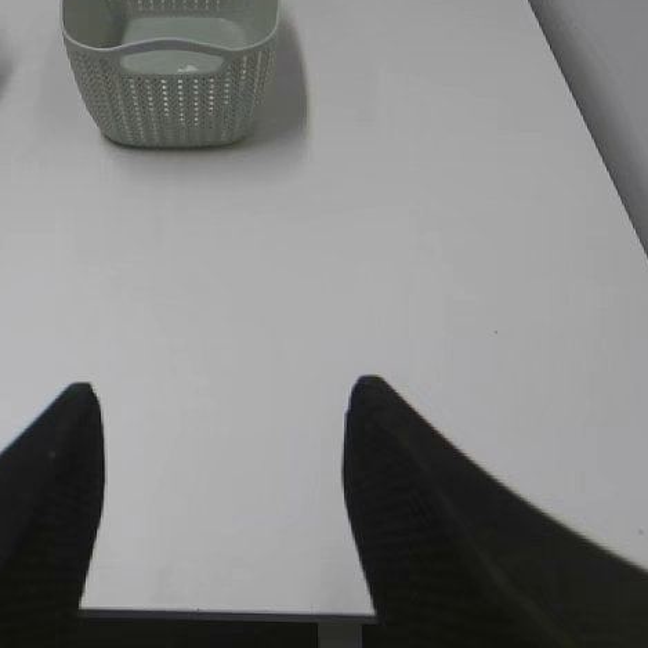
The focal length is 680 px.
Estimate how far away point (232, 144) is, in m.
0.495
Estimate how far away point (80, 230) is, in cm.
44.1
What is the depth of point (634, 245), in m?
0.436
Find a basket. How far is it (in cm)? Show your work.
Pixel: (169, 96)
Endpoints: (71, 66), (274, 66)
Apparent size = 274 − 71 = 203 px
Real size ≈ 13.3 cm
Distance = focal length × real size ÷ apparent size = 680 × 13.3 ÷ 203 = 44.6 cm
